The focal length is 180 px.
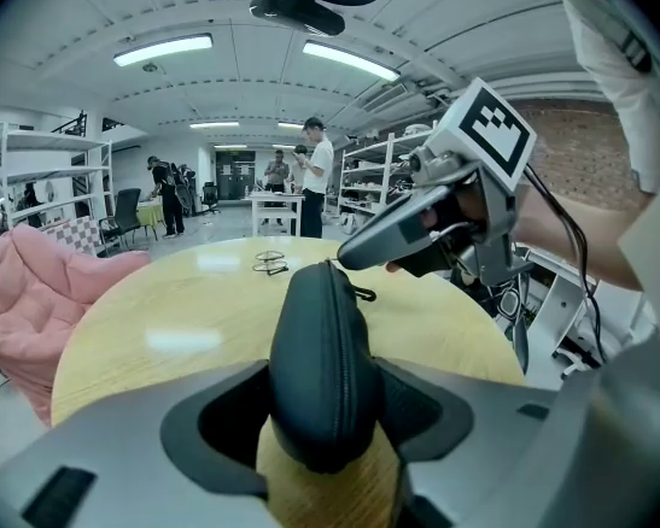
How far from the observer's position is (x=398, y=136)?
3312 millimetres

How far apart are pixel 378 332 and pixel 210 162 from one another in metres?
7.259

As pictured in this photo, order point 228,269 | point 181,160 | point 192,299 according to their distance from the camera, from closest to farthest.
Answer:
point 192,299, point 228,269, point 181,160

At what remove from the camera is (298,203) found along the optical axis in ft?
6.552

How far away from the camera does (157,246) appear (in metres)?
2.318

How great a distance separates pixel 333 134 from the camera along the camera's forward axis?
4919mm

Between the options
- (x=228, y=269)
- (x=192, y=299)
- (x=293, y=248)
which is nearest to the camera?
(x=192, y=299)

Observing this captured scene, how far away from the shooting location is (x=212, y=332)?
0.518ft

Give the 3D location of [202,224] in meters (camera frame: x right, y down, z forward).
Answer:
(-3.129, -0.995, 3.853)

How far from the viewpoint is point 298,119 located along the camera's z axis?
4.371m

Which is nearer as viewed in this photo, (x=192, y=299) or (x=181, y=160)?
(x=192, y=299)

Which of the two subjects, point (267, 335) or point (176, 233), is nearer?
point (267, 335)

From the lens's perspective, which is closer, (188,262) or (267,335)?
(267,335)

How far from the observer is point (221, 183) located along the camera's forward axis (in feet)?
17.397

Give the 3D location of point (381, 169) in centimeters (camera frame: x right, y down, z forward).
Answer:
(101.9, -184.7, 328.8)

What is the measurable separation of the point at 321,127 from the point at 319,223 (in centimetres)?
120.2

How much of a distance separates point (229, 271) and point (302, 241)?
0.239 m

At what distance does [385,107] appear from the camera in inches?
107.70

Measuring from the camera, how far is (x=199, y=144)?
4.427 metres

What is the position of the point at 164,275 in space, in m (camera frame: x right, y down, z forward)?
(-0.275, 0.017, 0.237)

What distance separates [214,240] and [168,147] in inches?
165.32

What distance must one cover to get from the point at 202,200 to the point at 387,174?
5698 millimetres

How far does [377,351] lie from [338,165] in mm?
6155
